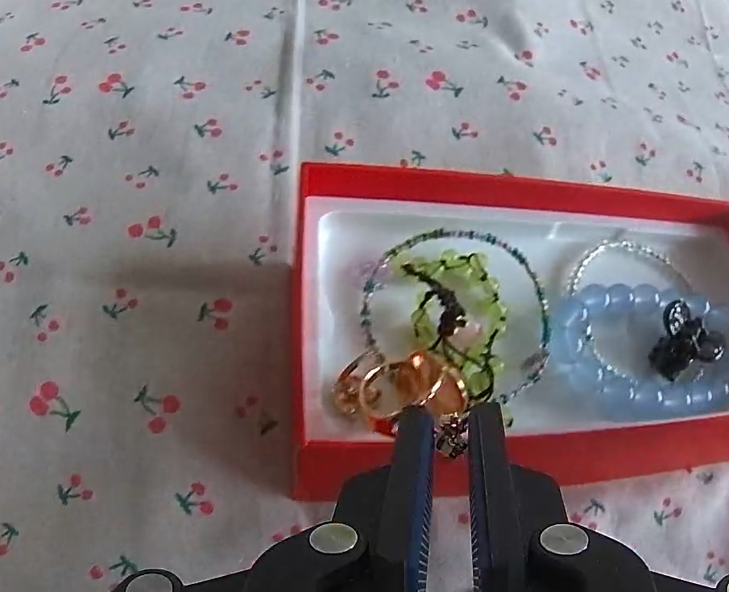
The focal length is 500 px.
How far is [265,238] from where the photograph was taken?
225 millimetres

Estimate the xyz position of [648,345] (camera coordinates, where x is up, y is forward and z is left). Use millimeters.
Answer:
(-18, 186, -96)

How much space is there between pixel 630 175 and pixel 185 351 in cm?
22.3

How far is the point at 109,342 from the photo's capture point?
19.0 centimetres

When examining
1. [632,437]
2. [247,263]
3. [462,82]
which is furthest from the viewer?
[462,82]

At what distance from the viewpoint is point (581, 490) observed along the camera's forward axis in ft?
0.624

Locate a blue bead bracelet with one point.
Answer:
[620,362]

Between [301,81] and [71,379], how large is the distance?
0.547 ft

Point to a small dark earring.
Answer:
(453, 445)

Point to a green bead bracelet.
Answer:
(459, 282)

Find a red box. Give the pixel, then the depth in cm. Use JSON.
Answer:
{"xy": [540, 193], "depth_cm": 19.7}

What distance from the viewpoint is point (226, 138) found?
0.797ft

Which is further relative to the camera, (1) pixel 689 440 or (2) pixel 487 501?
(1) pixel 689 440

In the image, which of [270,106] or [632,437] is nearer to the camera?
[632,437]

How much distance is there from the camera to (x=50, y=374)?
180 mm

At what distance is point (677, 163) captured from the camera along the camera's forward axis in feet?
0.911

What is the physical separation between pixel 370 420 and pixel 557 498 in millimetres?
71

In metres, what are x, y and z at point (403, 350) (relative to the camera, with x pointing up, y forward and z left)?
(-0.016, 0.174, -0.011)

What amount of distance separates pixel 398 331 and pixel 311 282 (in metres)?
0.030

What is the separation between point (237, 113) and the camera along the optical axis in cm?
25.0

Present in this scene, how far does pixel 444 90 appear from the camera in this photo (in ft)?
0.886
